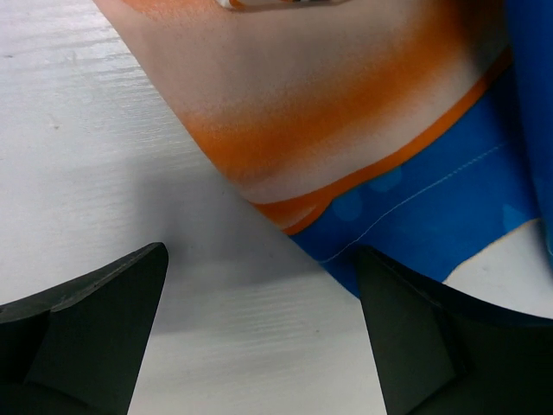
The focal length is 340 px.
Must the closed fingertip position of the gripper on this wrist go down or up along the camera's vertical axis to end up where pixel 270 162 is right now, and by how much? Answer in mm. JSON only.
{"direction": "up", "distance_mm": 38}

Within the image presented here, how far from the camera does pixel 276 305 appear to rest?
170 millimetres

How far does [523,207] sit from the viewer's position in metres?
0.163

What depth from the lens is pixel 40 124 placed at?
0.125 meters

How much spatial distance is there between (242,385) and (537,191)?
0.588 feet

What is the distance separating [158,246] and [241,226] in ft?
0.119

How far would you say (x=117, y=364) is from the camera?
10.3 centimetres

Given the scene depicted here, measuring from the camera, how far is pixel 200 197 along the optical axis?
14.3 centimetres

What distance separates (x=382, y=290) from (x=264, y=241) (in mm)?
60

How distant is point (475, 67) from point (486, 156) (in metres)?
0.039

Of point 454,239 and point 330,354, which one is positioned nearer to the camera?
point 454,239

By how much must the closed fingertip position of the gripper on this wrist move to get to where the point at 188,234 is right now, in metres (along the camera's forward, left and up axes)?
(0.000, 0.032, 0.007)

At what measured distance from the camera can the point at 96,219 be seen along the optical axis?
14.2cm

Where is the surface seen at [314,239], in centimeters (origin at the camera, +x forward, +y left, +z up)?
(15.2, -1.9, -1.2)

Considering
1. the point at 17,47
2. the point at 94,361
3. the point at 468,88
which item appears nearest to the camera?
the point at 94,361

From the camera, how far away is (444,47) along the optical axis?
129 millimetres

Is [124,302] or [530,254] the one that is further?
[530,254]

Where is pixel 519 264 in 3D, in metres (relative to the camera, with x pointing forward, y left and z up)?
(0.179, -0.132, -0.028)

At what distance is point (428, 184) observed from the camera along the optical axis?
152 millimetres

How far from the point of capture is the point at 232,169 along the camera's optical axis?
0.138 m

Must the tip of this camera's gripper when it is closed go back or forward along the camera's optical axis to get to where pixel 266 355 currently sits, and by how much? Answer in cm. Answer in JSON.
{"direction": "forward", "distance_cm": 3.3}

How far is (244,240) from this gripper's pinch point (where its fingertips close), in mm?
10

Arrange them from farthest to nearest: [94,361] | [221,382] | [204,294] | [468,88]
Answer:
1. [221,382]
2. [204,294]
3. [468,88]
4. [94,361]

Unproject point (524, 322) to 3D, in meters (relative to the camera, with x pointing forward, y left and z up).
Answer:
(0.062, -0.047, -0.021)

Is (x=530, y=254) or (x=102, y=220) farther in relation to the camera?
(x=530, y=254)

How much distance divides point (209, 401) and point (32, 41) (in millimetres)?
190

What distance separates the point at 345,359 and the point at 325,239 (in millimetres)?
82
